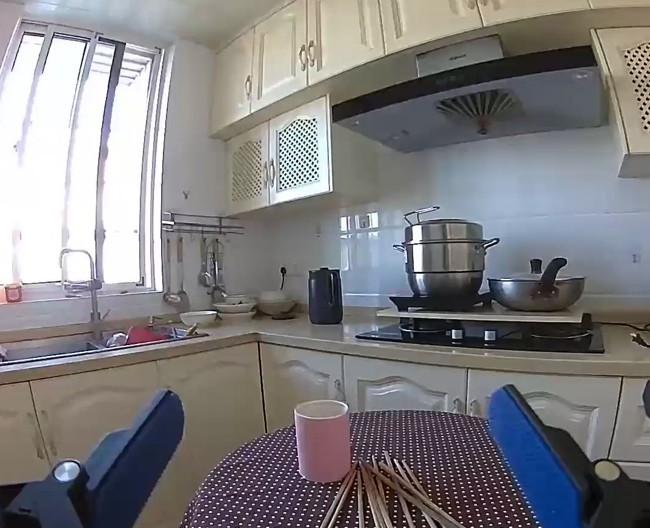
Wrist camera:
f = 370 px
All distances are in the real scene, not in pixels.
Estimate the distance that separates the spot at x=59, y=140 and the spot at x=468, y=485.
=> Around 6.4 ft, point to point.
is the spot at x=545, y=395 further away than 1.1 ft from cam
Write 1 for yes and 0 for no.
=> 1
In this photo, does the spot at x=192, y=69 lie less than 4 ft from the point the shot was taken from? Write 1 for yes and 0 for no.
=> 0
